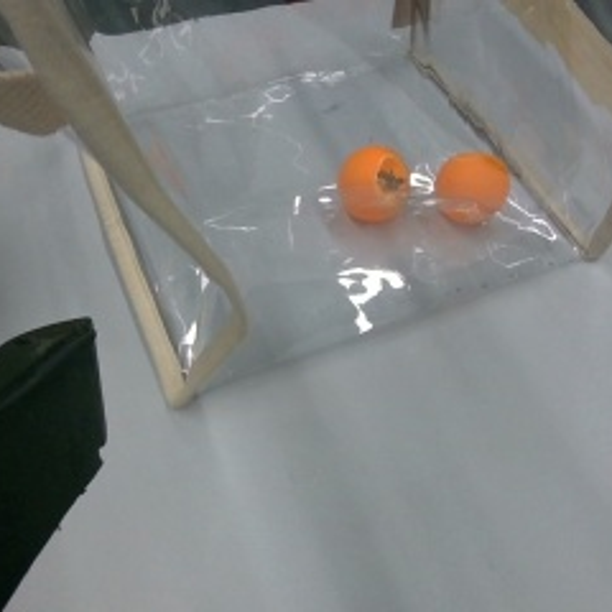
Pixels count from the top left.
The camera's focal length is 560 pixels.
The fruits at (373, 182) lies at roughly 12 inches from the camera.
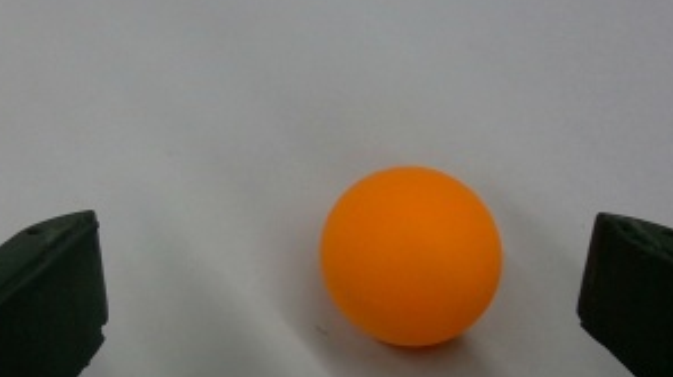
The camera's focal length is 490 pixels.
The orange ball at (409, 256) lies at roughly 4 inches from the camera.
